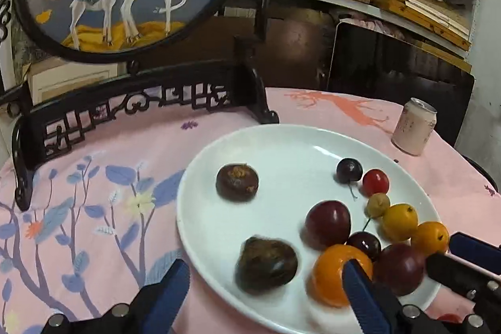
What width must the gripper clear to close on the dark brown fruit near (237,180) in cm? Just the number. Answer: 3.9
From where this photo was taken, how far away is the plate near (294,160) in cm? Just the number. Answer: 28.7
How much distance separates the camera from the dark brown fruit near (237,180) in cm? Just the number. Answer: 22.1
